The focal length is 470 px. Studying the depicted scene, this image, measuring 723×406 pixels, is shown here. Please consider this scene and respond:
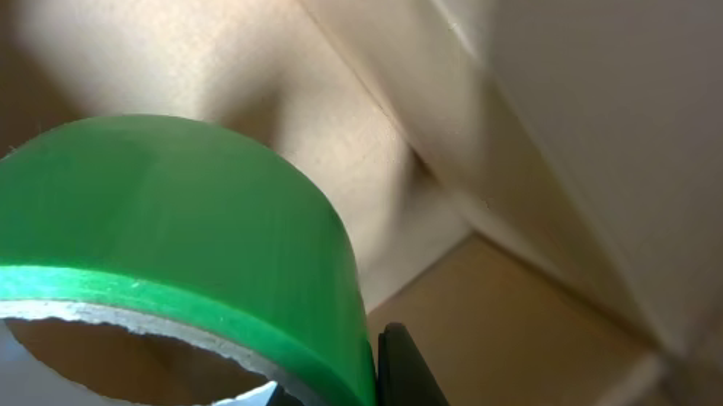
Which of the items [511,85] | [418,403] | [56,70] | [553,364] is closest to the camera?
[418,403]

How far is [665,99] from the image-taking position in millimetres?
92

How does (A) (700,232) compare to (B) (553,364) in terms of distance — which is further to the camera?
(B) (553,364)

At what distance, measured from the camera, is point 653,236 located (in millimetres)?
98

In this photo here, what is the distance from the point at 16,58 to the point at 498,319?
18.0cm

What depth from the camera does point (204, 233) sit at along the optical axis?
6.6 cm

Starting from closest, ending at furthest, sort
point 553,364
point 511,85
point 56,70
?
point 511,85 < point 553,364 < point 56,70

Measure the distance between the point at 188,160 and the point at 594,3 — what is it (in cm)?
7.8

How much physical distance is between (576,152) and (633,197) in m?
0.016

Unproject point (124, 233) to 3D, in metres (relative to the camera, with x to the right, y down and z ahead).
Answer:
(-0.031, 0.004, 0.060)

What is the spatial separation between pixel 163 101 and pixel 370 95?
0.246 feet

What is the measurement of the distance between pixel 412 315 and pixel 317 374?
12.5 cm

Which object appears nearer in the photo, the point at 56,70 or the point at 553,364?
the point at 553,364

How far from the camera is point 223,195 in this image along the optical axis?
0.248 ft

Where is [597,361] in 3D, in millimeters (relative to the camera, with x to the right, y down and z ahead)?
(56, 38, 115)

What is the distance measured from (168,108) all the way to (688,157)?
15.4 cm

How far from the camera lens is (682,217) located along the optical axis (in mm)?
98

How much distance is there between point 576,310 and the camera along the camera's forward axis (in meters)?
0.130

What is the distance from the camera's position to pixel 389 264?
0.196 metres

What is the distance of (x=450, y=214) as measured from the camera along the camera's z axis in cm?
19.6

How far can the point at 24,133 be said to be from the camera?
159 mm

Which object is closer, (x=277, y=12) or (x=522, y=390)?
(x=522, y=390)

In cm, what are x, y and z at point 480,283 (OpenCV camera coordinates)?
(4.2, 2.8, 16.7)
